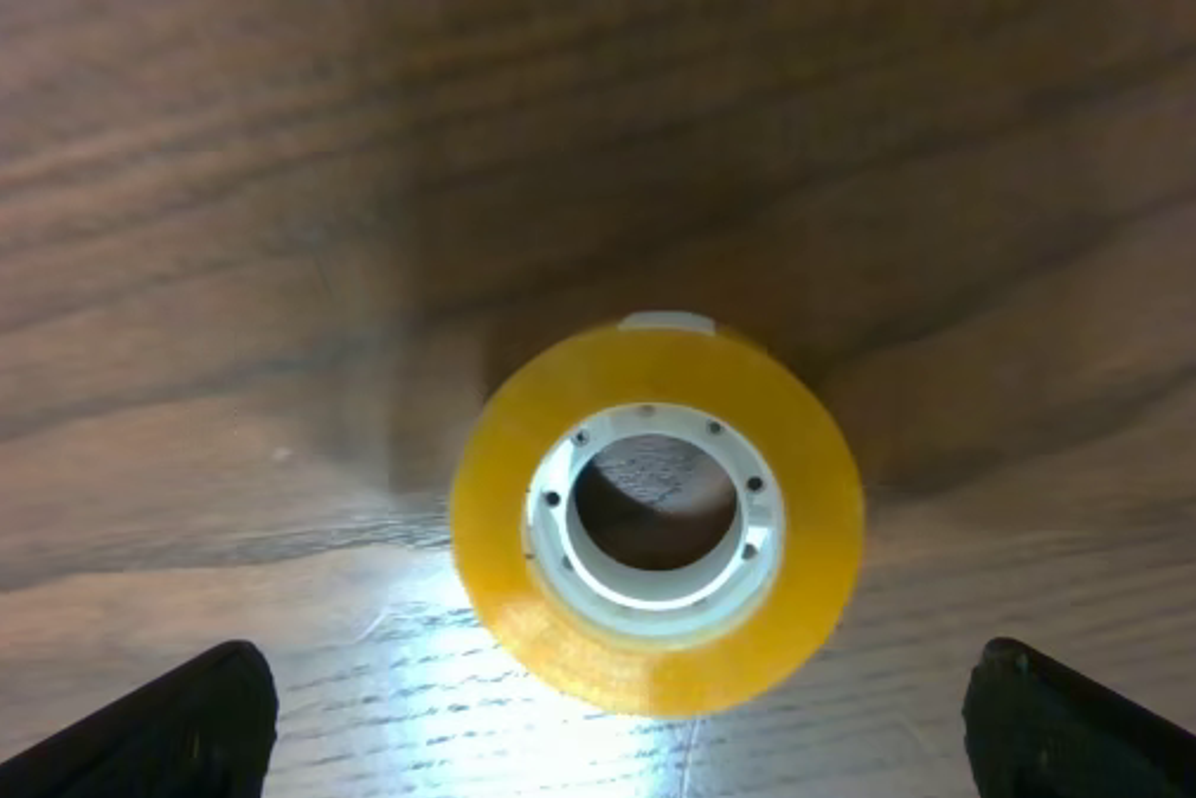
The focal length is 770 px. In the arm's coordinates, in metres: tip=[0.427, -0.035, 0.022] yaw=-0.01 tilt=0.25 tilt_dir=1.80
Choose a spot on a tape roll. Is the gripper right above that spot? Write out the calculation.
Tape roll: pixel (666, 642)
Where the gripper would land: (613, 656)
Offset right in the image ~ 0.007 m
Offset up in the image ~ 0.002 m
Image right, in the arm's axes = (cos(yaw), sin(yaw)) = (cos(-0.01), sin(-0.01)) = (1.000, -0.010)
Image up, in the arm's axes = (-sin(yaw), cos(yaw)) = (0.010, 1.000)
Move = offset right * image right + offset up * image up = 0.007 * (1.000, -0.010) + 0.002 * (0.010, 1.000) = (0.007, 0.002) m
Target = tip + move = (0.427, -0.035) + (0.007, 0.002) = (0.434, -0.033) m
Distance to move = sqrt(0.007**2 + 0.002**2) = 0.007 m
Lined up (within 0.02 m)? 0.007 < 0.02, so yes
